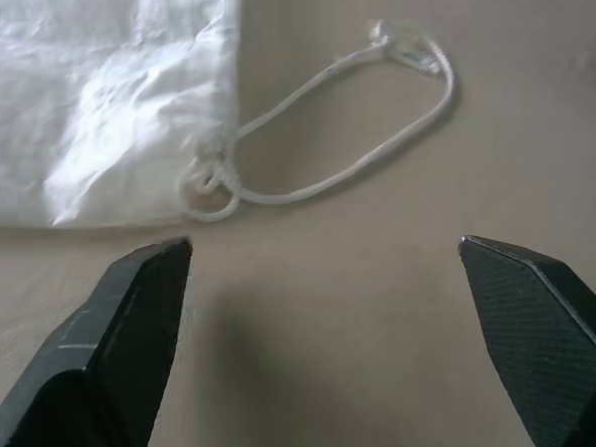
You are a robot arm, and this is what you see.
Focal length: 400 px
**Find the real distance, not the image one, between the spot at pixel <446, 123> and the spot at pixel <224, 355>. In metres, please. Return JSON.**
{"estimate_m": 0.125}

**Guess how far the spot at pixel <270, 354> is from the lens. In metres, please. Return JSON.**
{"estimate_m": 0.102}

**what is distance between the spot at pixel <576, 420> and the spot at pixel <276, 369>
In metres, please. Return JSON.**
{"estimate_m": 0.062}

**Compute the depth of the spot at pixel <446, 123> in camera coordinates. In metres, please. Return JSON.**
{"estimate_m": 0.163}

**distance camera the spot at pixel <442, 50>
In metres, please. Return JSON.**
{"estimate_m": 0.185}

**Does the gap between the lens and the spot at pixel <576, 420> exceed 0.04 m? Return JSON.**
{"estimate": true}

